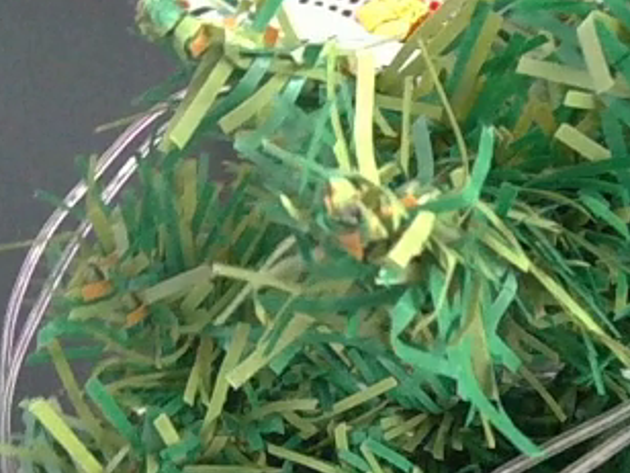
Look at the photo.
Using depth, how far is the point at 614,420 from the point at 604,148? No need to be exact. -> The distance is about 4 centimeters.
Using depth, how far is the point at 313,99 from the point at 119,52? No need to be exact. -> The distance is about 41 centimeters.
Using depth, how far is the point at 361,207 from the point at 616,62? No need to be exact. -> The distance is about 4 centimeters.
Guess how far the point at 119,52 is from the lens. No need to be exact. -> Estimated at 49 centimeters.
the depth at the point at 616,62? No need to be exact. -> 11 centimeters or so.
What depth would a depth sensor at the camera report for the point at 604,148? No need to be exact. -> About 11 centimeters from the camera.
Range to the point at 361,207? No need to be exact. -> About 10 centimeters.
Estimate the camera's range to the point at 313,99. No need to be exact. -> Roughly 10 centimeters from the viewpoint.
